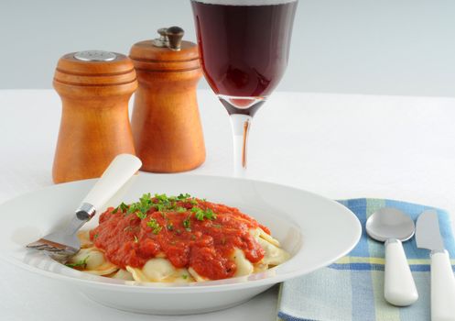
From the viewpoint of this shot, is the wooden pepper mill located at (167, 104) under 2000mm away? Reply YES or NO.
YES.

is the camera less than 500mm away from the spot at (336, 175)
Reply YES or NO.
NO.

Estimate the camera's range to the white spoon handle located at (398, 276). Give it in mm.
About 758mm.

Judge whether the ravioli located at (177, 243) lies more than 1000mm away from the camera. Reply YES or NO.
NO.

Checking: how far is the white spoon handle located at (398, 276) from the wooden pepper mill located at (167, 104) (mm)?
About 339mm.

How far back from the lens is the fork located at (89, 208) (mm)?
About 837mm.

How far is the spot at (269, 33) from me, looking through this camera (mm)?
About 833mm.

